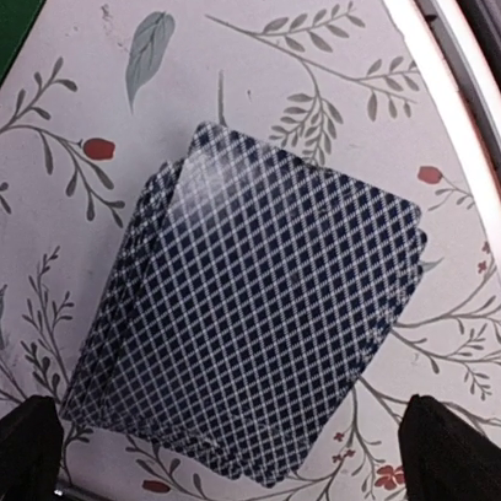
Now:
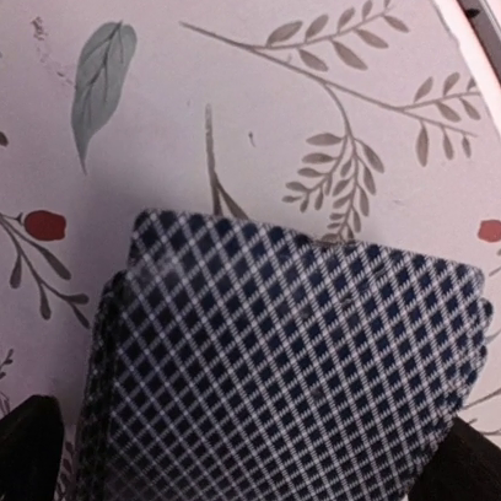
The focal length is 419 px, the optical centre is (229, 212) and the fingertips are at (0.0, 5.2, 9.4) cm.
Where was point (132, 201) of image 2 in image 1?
[164, 133]
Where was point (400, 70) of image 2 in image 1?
[358, 53]
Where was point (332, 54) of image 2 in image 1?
[308, 40]
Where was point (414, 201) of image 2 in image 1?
[365, 146]
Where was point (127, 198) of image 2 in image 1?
[160, 131]
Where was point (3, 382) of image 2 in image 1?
[46, 275]
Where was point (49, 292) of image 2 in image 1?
[96, 199]
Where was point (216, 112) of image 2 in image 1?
[226, 75]
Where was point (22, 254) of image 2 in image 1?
[79, 170]
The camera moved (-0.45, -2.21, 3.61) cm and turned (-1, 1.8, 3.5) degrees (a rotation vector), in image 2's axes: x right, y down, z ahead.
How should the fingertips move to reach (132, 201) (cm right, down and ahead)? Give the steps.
Match in image 1: (164, 133)
Lens distortion: small
With the camera's turn undone = (164, 133) rotated by (1, -1.8, -3.5) degrees = (145, 130)
Disparity in y = 130 - 201 = -71 px
Pixels from centre = 130 - 212 = -82 px
Depth = (focal length * move down - pixels from centre * move ahead) / disparity = (419 * (-2.21) - (-82) * 3.61) / (-71) = (-925.99 - (-296.02)) / (-71) = -629.97 / (-71) = 8.9 cm
Right of the camera = (x - centre x) * depth / focal length = (132 - 229) * 8.9 / 419 = -2.1 cm
Down from the camera = (y - centre y) * depth / focal length = (201 - 212) * 8.9 / 419 = -0.2 cm
Offset = (right, down, depth) - fingertips = (-2.1, -0.2, 8.9) - (0.0, 5.2, 9.4) = (-2.1, -5.4, -0.5) cm
Between the fingers? no
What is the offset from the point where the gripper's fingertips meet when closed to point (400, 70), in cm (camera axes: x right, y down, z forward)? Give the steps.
Match in image 1: (358, 53)
Lens distortion: noticeable, but triangulation still works here
With the camera's turn undone = (358, 53) rotated by (1, -1.8, -3.5) degrees = (334, 39)
Disparity in x = 334 - 400 = -66 px
Pixels from centre = 334 - 229 = 105 px
Depth = (focal length * move right - pixels from centre * move ahead) / disparity = (419 * (-0.45) - 105 * 3.61) / (-66) = (-188.55 - 379.05) / (-66) = -567.6 / (-66) = 8.6 cm
Right of the camera ≈ 3.9 cm
Down from the camera ≈ -3.2 cm
Offset = (right, down, depth) - fingertips = (3.9, -3.2, 8.6) - (0.0, 5.2, 9.4) = (3.9, -8.4, -0.8) cm
Between the fingers? no
